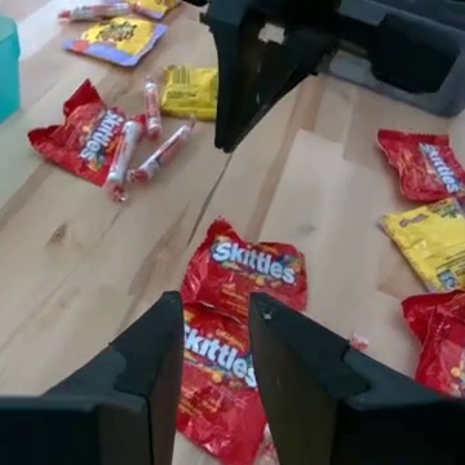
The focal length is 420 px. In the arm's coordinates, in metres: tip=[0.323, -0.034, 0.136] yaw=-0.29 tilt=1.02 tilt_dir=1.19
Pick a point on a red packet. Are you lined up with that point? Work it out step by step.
Red packet: at (435, 180)
Spot straight below the gripper: (158, 436)
Offset right in the picture ≈ 0.225 m
Offset up in the picture ≈ 0.202 m
Picture right, in the arm's axes = (cos(yaw), sin(yaw)) = (cos(-0.29), sin(-0.29)) = (0.958, -0.286)
Picture up, in the arm's axes = (-sin(yaw), cos(yaw)) = (0.286, 0.958)
Move = offset right × picture right + offset up × picture up = 0.225 × (0.958, -0.286) + 0.202 × (0.286, 0.958) = (0.273, 0.129) m
New position = tip + move = (0.323, -0.034) + (0.273, 0.129) = (0.596, 0.095) m
Distance to move = √(0.273² + 0.129²) = 0.302 m
Lined up (within 0.02 m)? 0.302 ≥ 0.02, so no
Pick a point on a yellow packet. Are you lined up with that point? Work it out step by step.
Yellow packet: at (191, 83)
Spot straight below the gripper: (158, 436)
Offset right in the picture ≈ 0.016 m
Offset up in the picture ≈ 0.286 m
Picture right, in the arm's axes = (cos(yaw), sin(yaw)) = (cos(-0.29), sin(-0.29)) = (0.958, -0.286)
Picture up, in the arm's axes = (-sin(yaw), cos(yaw)) = (0.286, 0.958)
Move = offset right × picture right + offset up × picture up = 0.016 × (0.958, -0.286) + 0.286 × (0.286, 0.958) = (0.097, 0.269) m
New position = tip + move = (0.323, -0.034) + (0.097, 0.269) = (0.420, 0.235) m
Distance to move = √(0.097² + 0.269²) = 0.286 m
Lined up (within 0.02 m)? 0.286 ≥ 0.02, so no
